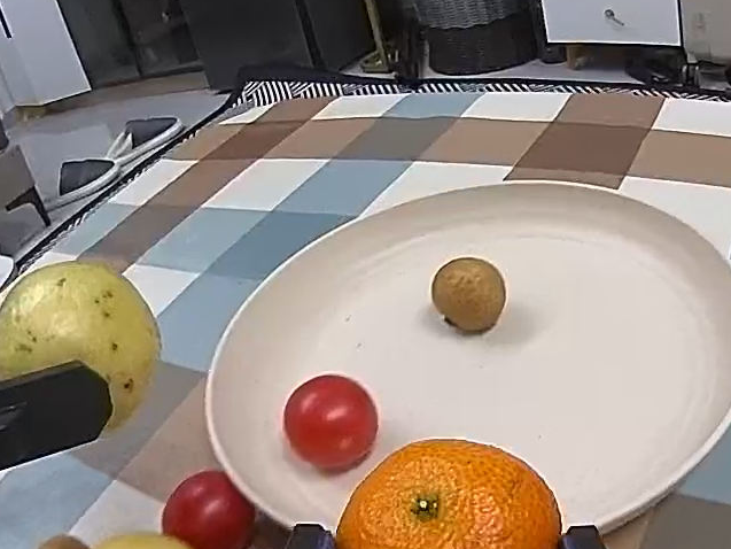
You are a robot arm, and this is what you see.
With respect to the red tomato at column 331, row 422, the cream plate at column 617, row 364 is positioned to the right in the frame.
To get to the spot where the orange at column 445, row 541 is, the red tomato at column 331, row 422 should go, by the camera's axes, 4.0 centimeters right, 1.2 centimeters down and 12.2 centimeters back.
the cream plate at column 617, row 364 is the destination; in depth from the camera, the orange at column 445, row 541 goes farther
